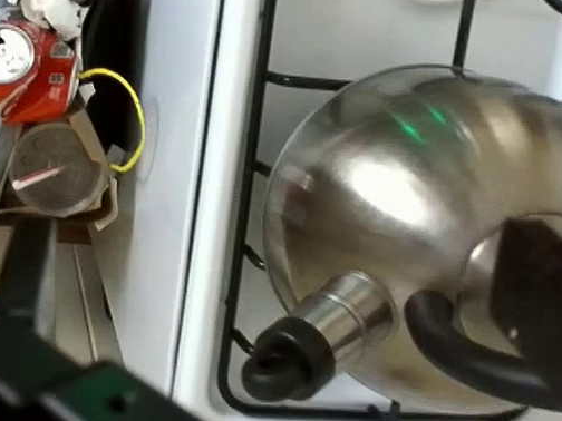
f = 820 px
Answer this for the image: point column 529, row 234 closer to the camera than point column 551, row 184? yes
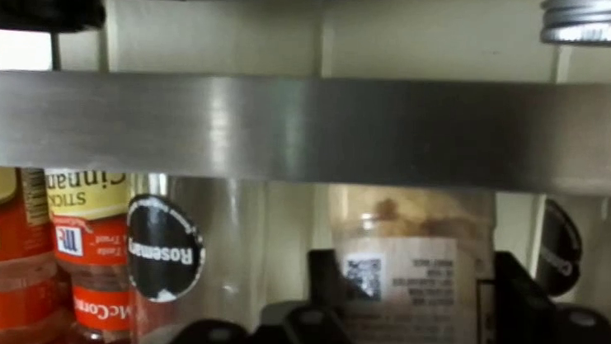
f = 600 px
Answer this for the image: the spice bottle near column 415, row 302 closer to the camera than point column 597, row 263? yes
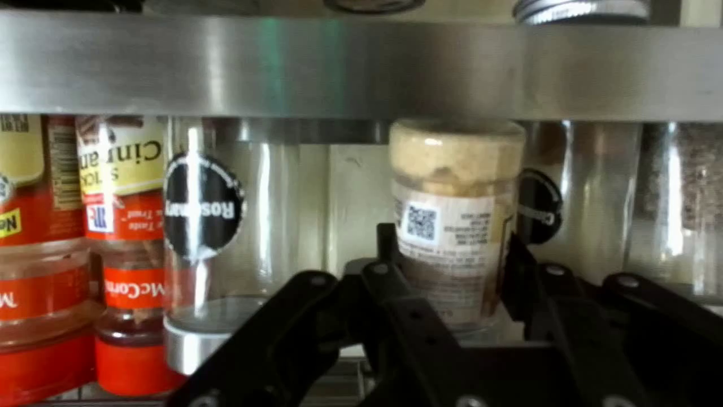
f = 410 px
Answer this for the image: point column 480, row 167 closer to the camera than point column 380, row 137? yes
